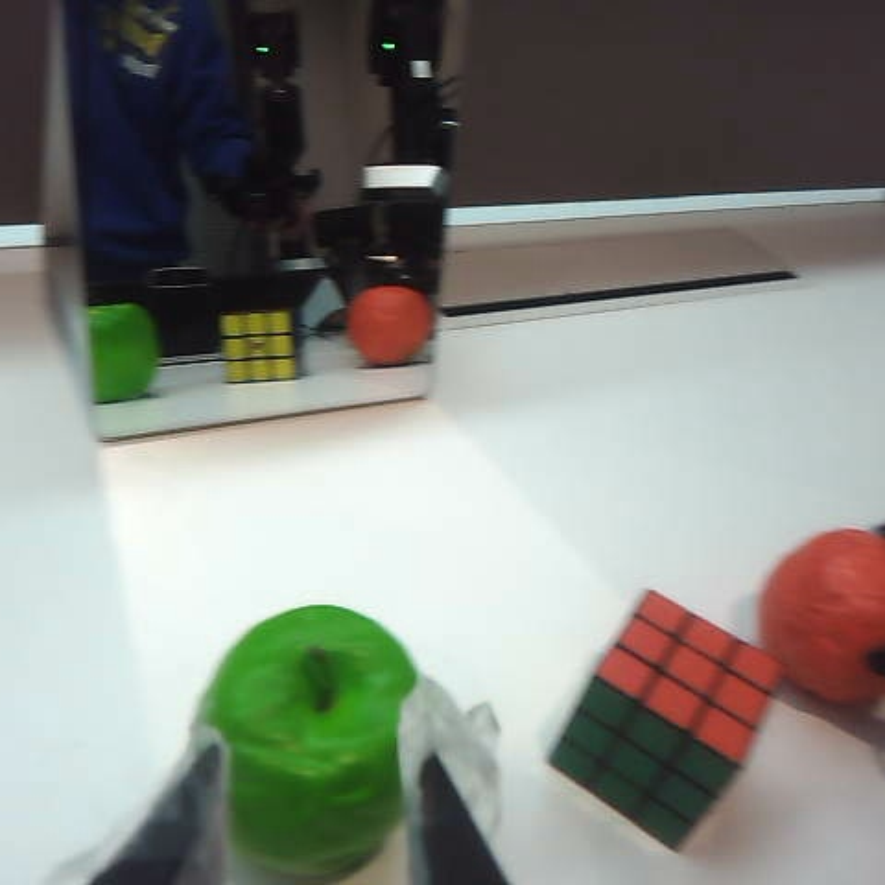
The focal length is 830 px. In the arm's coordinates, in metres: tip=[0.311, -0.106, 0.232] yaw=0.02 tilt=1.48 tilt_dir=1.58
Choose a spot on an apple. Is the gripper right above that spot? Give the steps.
Apple: at (303, 699)
Spot straight below the gripper: below the image
Offset right in the image ~ -0.007 m
Offset up in the image ~ 0.112 m
Image right, in the arm's axes = (cos(yaw), sin(yaw)) = (cos(0.02), sin(0.02)) = (1.000, 0.020)
Image up, in the arm's axes = (-sin(yaw), cos(yaw)) = (-0.020, 1.000)
Move = offset right * image right + offset up * image up = -0.007 * (1.000, 0.020) + 0.112 * (-0.020, 1.000) = (-0.009, 0.112) m
Goal = tip + move = (0.311, -0.106) + (-0.009, 0.112) = (0.302, 0.006) m
Distance to move = sqrt((-0.009)**2 + 0.112**2) = 0.112 m
Lined up (within 0.02 m)? 0.112 >= 0.02, so no
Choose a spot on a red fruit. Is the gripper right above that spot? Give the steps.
Red fruit: at (849, 594)
Spot straight below the gripper: below the image
Offset right in the image ~ 0.214 m
Offset up in the image ~ 0.201 m
Image right, in the arm's axes = (cos(yaw), sin(yaw)) = (cos(0.02), sin(0.02)) = (1.000, 0.020)
Image up, in the arm's axes = (-sin(yaw), cos(yaw)) = (-0.020, 1.000)
Move = offset right * image right + offset up * image up = 0.214 * (1.000, 0.020) + 0.201 * (-0.020, 1.000) = (0.210, 0.205) m
Goal = tip + move = (0.311, -0.106) + (0.210, 0.205) = (0.521, 0.099) m
Distance to move = sqrt(0.210**2 + 0.205**2) = 0.293 m
Lined up (within 0.02 m)? 0.293 >= 0.02, so no
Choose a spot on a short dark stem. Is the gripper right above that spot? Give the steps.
Short dark stem: at (316, 664)
Spot straight below the gripper: below the image
Offset right in the image ~ -0.004 m
Offset up in the image ~ 0.121 m
Image right, in the arm's axes = (cos(yaw), sin(yaw)) = (cos(0.02), sin(0.02)) = (1.000, 0.020)
Image up, in the arm's axes = (-sin(yaw), cos(yaw)) = (-0.020, 1.000)
Move = offset right * image right + offset up * image up = -0.004 * (1.000, 0.020) + 0.121 * (-0.020, 1.000) = (-0.006, 0.121) m
Goal = tip + move = (0.311, -0.106) + (-0.006, 0.121) = (0.305, 0.015) m
Distance to move = sqrt((-0.006)**2 + 0.121**2) = 0.121 m
Lined up (within 0.02 m)? 0.121 >= 0.02, so no
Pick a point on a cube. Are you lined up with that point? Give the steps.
Cube: at (655, 742)
Spot straight below the gripper: below the image
Offset right in the image ~ 0.117 m
Offset up in the image ~ 0.129 m
Image right, in the arm's axes = (cos(yaw), sin(yaw)) = (cos(0.02), sin(0.02)) = (1.000, 0.020)
Image up, in the arm's axes = (-sin(yaw), cos(yaw)) = (-0.020, 1.000)
Move = offset right * image right + offset up * image up = 0.117 * (1.000, 0.020) + 0.129 * (-0.020, 1.000) = (0.114, 0.131) m
Goal = tip + move = (0.311, -0.106) + (0.114, 0.131) = (0.425, 0.025) m
Distance to move = sqrt(0.114**2 + 0.131**2) = 0.174 m
Lined up (within 0.02 m)? 0.174 >= 0.02, so no
